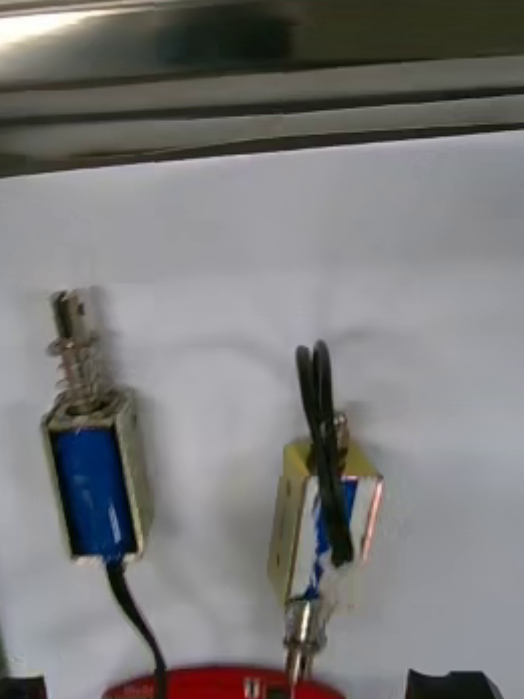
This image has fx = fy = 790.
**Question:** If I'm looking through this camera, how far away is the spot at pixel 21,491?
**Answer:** Depth: 0.153m.

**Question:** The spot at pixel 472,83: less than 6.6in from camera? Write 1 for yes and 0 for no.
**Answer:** 1

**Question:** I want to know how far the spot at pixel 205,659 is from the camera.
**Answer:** Looks like 0.169m.

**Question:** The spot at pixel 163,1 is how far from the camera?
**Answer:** 0.105m.

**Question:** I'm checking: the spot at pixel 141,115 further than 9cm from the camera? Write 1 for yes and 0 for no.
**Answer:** 1

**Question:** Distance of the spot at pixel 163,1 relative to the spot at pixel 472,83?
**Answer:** 0.052m or so.

